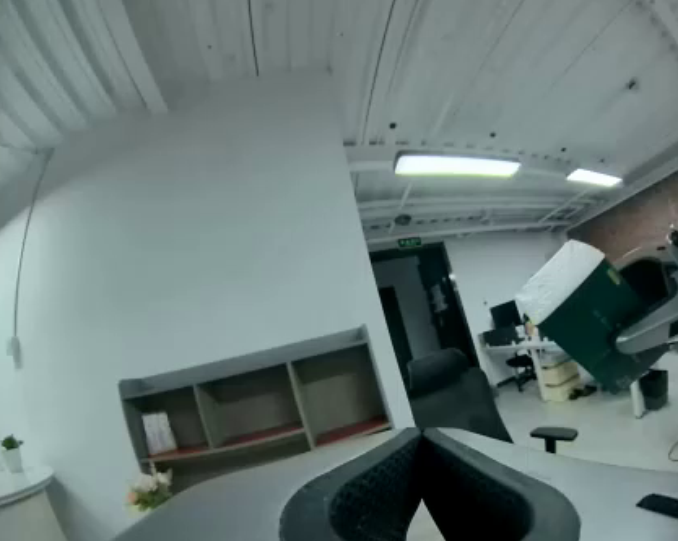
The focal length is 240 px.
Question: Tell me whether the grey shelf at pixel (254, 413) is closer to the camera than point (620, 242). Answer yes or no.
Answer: Yes

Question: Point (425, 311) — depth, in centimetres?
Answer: Approximately 366.0 centimetres

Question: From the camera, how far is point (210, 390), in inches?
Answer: Approximately 31.5 inches

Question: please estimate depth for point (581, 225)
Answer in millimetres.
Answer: Approximately 3416 millimetres

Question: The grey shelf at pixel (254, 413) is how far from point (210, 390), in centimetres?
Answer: Approximately 17.4 centimetres

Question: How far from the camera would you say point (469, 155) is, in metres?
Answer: Approximately 1.787 metres

